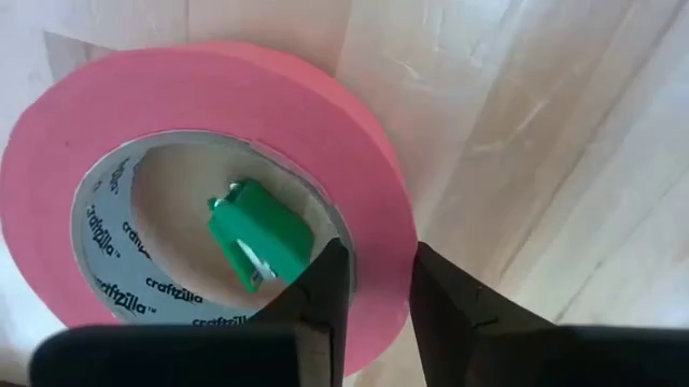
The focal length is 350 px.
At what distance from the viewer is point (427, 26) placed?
0.093 m

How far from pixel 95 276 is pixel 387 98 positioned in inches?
3.98

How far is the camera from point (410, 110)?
0.343 feet

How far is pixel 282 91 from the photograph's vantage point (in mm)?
76

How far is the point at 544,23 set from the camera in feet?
0.296

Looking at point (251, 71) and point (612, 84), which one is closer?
point (251, 71)

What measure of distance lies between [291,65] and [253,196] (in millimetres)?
45

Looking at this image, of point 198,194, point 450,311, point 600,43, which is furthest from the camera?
point 198,194

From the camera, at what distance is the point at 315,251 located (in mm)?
132

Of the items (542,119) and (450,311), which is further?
(542,119)

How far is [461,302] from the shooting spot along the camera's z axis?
0.066 meters

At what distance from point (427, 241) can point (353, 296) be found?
0.041 metres

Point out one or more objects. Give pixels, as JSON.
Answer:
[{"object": "pink tape roll", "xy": [215, 194]}]

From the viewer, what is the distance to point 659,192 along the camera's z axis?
11.0cm

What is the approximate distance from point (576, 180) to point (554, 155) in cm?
1.2

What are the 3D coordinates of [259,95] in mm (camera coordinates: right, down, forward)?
(-18, -22, 76)

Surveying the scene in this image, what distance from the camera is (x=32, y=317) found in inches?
6.76

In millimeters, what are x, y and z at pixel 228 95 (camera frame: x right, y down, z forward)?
(-25, -22, 77)
